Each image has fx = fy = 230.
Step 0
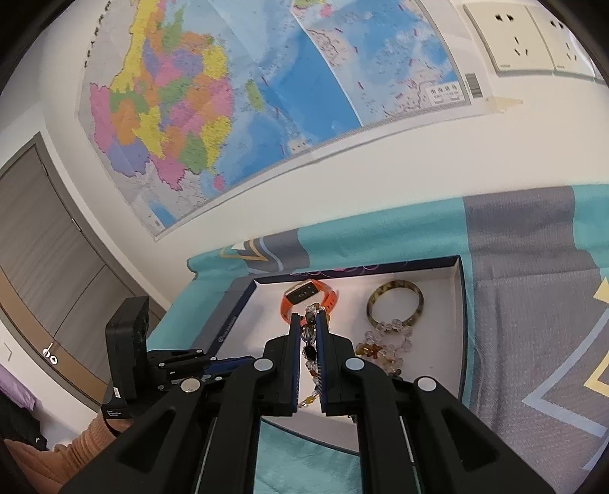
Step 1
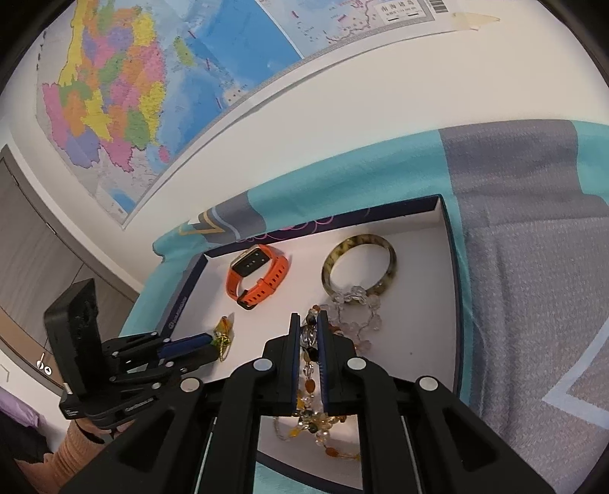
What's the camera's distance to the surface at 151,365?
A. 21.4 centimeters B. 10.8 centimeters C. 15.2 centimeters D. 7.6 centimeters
A.

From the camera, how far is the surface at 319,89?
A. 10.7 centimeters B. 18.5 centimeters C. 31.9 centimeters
B.

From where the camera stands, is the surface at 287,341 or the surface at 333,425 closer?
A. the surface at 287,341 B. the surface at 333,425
A.

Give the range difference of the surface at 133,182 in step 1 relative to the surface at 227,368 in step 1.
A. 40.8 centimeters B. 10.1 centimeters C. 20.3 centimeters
C.

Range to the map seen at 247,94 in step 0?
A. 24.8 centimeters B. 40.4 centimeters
A.

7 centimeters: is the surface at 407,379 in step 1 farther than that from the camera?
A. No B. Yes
B.

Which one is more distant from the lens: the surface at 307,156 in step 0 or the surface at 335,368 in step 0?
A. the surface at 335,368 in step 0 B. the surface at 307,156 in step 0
B.

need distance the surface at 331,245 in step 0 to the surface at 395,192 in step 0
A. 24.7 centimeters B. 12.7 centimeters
B.

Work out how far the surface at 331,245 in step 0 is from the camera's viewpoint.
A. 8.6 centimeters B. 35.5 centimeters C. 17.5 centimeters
B.

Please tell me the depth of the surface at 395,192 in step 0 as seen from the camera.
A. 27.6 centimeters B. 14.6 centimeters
A.

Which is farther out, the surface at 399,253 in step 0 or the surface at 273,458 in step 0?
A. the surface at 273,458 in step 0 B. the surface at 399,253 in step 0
B.

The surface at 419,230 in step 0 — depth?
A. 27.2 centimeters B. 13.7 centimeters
A.

